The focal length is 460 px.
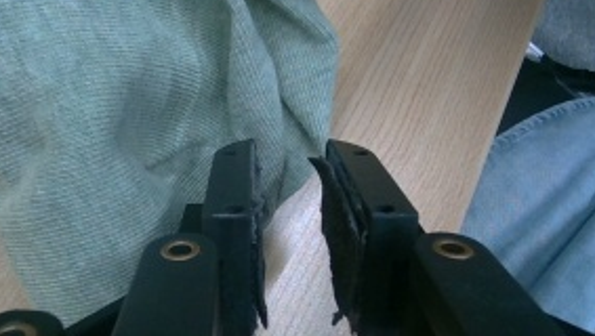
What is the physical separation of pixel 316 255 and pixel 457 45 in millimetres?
95

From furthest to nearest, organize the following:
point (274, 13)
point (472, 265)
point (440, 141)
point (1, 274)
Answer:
point (440, 141) → point (274, 13) → point (1, 274) → point (472, 265)

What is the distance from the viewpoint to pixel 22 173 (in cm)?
6.9

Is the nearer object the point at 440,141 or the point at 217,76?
the point at 217,76

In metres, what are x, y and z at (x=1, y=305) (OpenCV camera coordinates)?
(-0.063, 0.029, 0.091)

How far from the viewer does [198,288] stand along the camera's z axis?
58 millimetres

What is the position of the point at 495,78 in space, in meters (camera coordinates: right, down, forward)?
(0.070, -0.032, 0.171)

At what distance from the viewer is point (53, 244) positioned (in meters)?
0.070

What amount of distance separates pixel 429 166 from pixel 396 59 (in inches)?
1.45

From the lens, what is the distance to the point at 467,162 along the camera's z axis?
0.155 metres

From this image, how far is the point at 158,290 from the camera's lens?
57 millimetres

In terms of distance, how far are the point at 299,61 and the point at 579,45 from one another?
1.471 metres

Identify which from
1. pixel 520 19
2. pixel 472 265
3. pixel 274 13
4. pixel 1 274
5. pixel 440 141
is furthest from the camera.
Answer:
pixel 520 19

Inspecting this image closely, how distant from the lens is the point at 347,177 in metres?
0.084

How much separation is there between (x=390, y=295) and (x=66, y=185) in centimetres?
5.4

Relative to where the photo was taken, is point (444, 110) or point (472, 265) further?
point (444, 110)

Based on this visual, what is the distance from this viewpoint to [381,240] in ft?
0.229

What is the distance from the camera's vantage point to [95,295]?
7.5 cm

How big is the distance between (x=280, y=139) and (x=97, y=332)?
0.198 feet

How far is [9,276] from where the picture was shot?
93mm

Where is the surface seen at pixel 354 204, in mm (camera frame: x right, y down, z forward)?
(9, 6, 77)

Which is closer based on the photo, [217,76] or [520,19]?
[217,76]

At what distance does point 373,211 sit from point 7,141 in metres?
0.058
